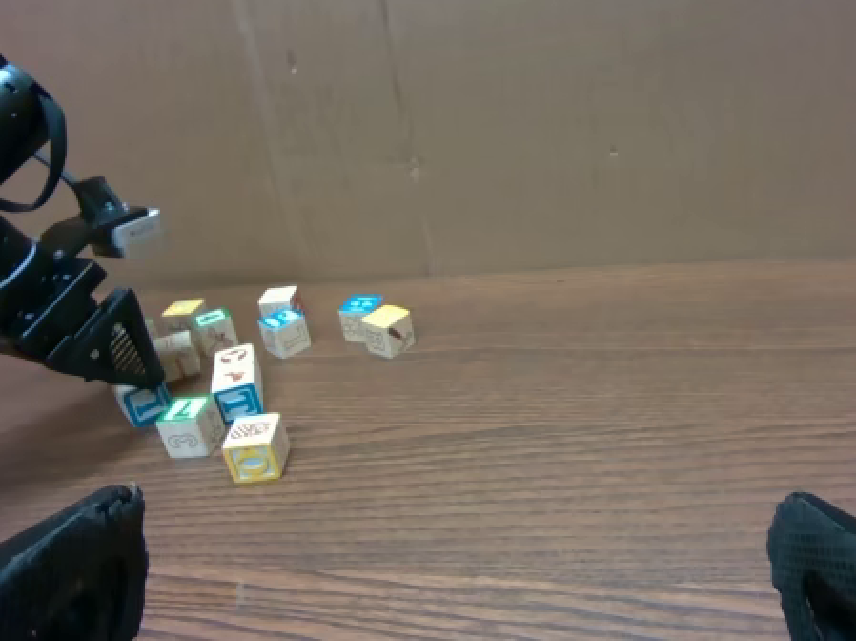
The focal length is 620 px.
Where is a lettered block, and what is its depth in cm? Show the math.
Pixel: (283, 327)
Endpoints: (278, 310), (293, 356)
Apparent size = √((293 − 278)² + (356 − 310)²) = 48 px
Real size ≈ 4.1 cm
Distance = focal length × real size ÷ apparent size = 620 × 4.1 ÷ 48 = 53.0 cm
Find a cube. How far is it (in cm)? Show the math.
Pixel: (389, 323)
Endpoints: (382, 308), (394, 356)
Apparent size = √((394 − 382)² + (356 − 308)²) = 49 px
Real size ≈ 4.1 cm
Distance = focal length × real size ÷ apparent size = 620 × 4.1 ÷ 49 = 51.9 cm
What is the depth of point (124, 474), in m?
0.414
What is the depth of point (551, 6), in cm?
52.6
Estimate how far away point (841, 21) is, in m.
0.496
